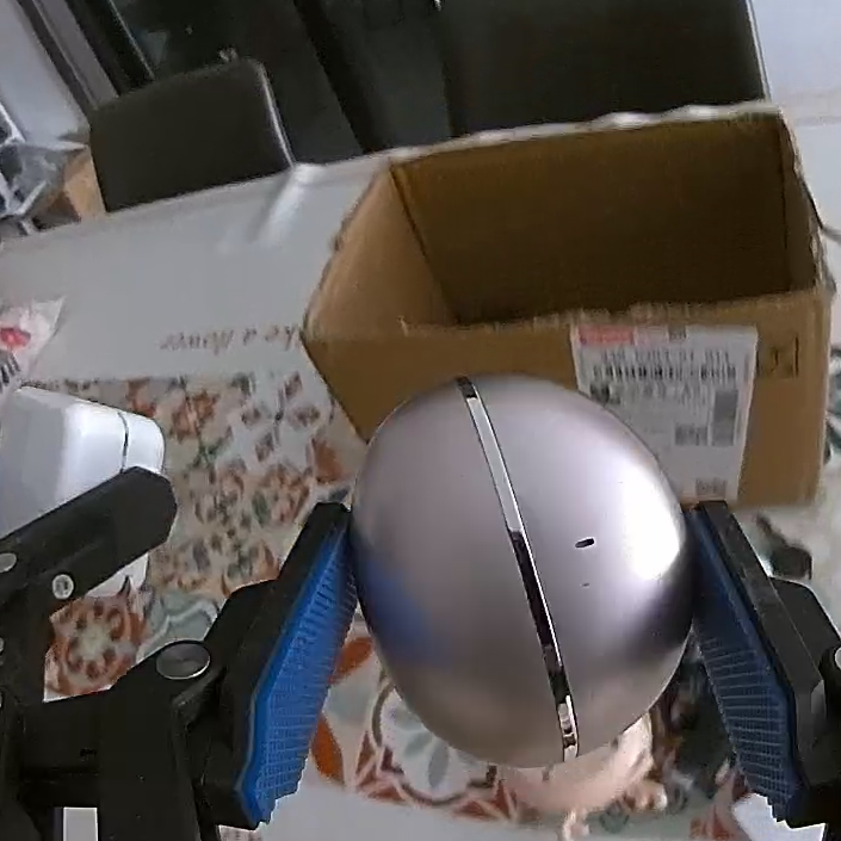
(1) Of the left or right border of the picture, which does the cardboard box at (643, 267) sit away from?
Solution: left
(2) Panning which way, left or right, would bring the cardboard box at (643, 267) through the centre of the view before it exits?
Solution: right
